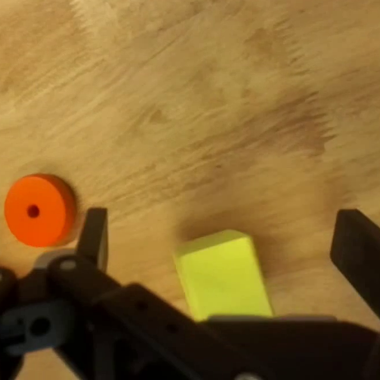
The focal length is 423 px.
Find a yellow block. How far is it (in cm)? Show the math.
Pixel: (225, 282)
Edge pixels: (184, 291), (260, 269)
Apparent size = sqrt((260 - 184)**2 + (291 - 269)**2) = 79 px
Physical size ~ 3.0 cm
Depth = focal length * physical size / apparent size = 423 * 3.0 / 79 = 16.1 cm
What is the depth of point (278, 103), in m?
0.177
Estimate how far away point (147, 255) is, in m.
0.202
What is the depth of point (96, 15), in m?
0.202
